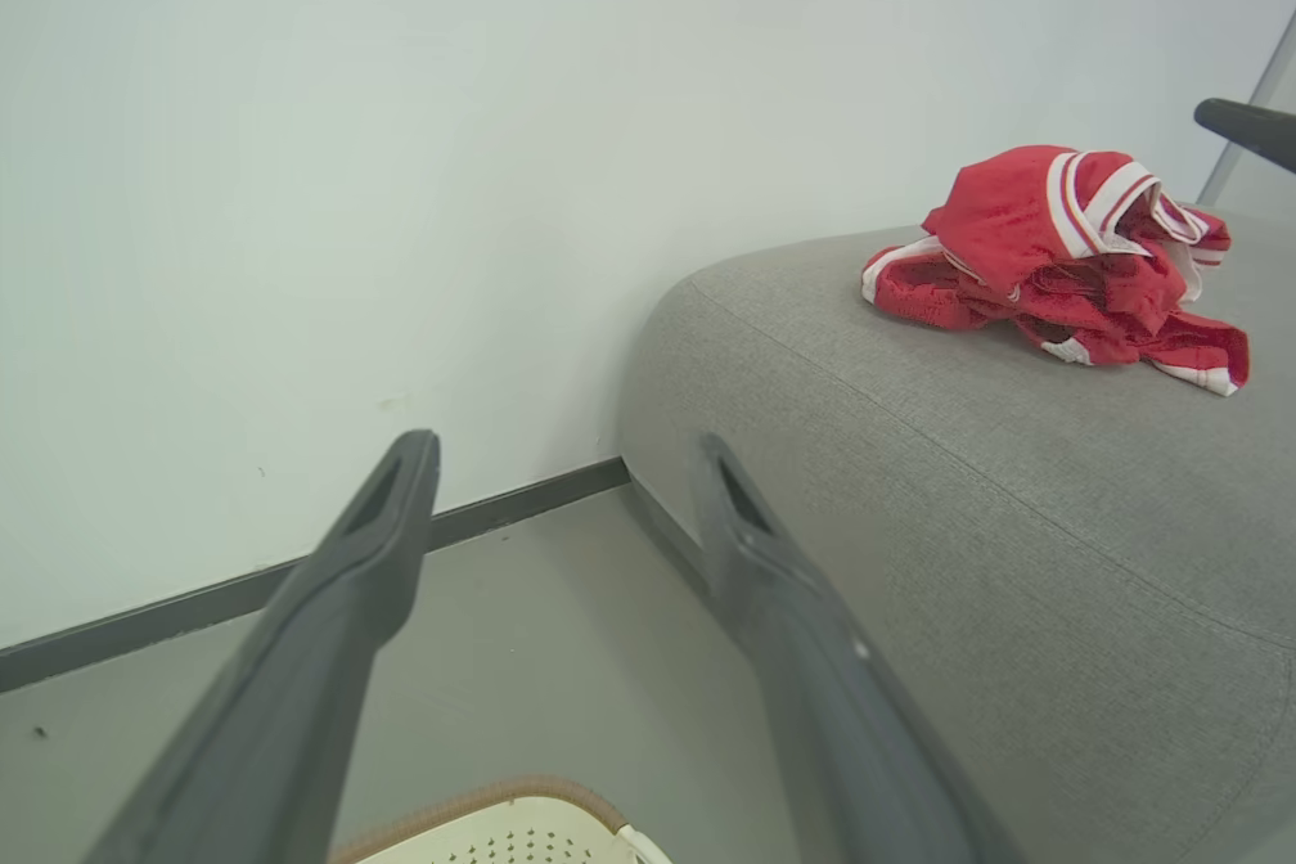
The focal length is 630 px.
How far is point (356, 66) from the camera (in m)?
0.445
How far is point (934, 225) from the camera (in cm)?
47.0
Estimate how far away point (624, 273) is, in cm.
66.1
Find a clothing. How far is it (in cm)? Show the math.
Pixel: (1057, 253)
Endpoints: (1049, 353), (1092, 151)
Size in the image = √((1092 - 1049)² + (353 - 151)²) = 207 px
True size ≈ 13.9 cm
Distance = focal length × true size / size in the image = 630 × 13.9 / 207 = 42.3 cm
